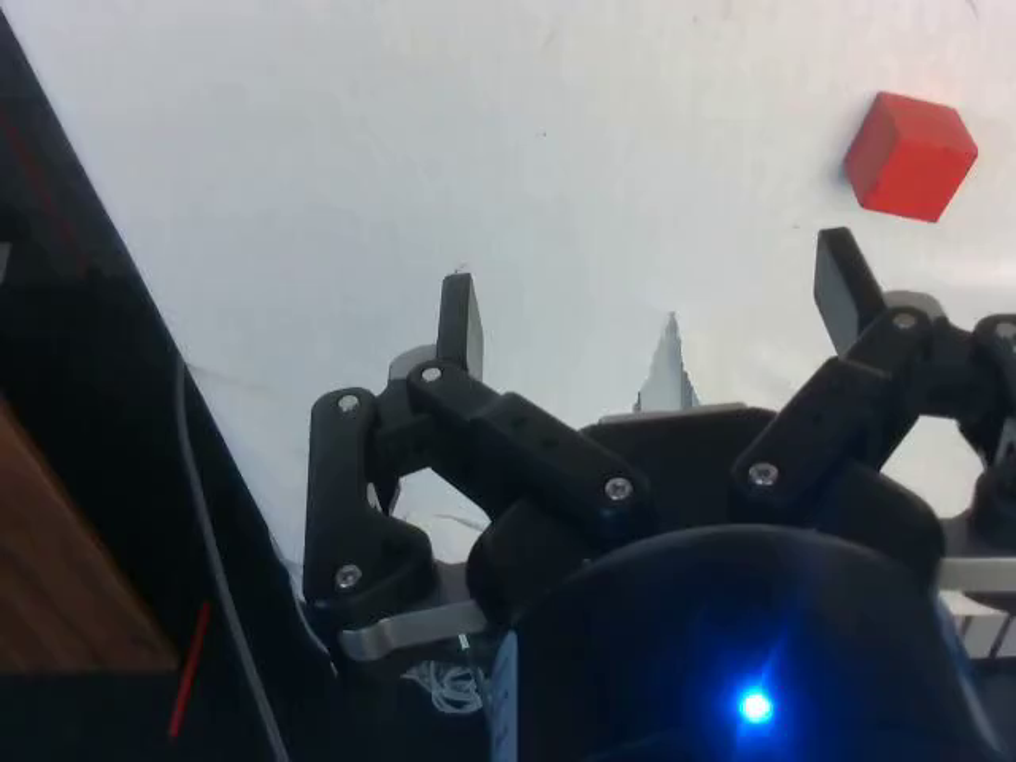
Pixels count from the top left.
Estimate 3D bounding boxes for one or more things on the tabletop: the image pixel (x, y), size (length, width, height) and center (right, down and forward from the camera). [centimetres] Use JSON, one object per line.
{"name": "red cube", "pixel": [908, 157], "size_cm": [5.2, 4.9, 5.2], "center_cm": [22.9, -13.4, 56.4]}

